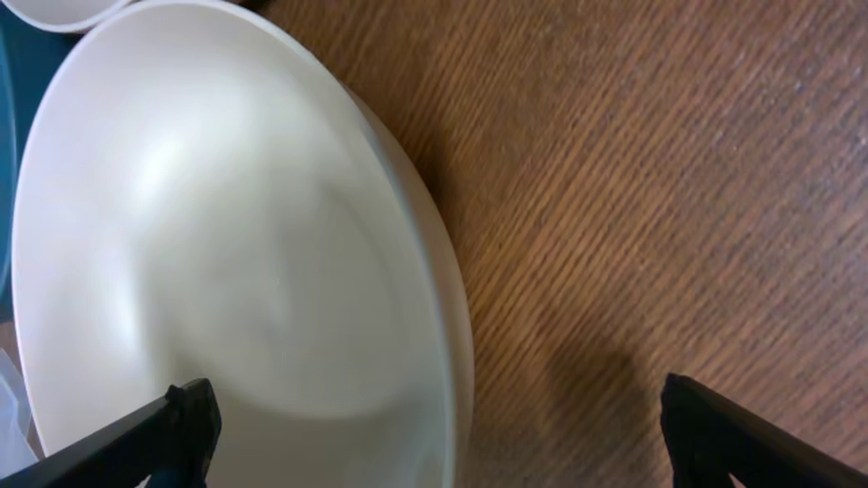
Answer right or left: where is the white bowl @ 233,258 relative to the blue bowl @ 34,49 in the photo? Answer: right
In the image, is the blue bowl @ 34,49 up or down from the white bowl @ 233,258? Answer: up
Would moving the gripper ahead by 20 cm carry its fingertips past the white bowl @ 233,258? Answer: yes
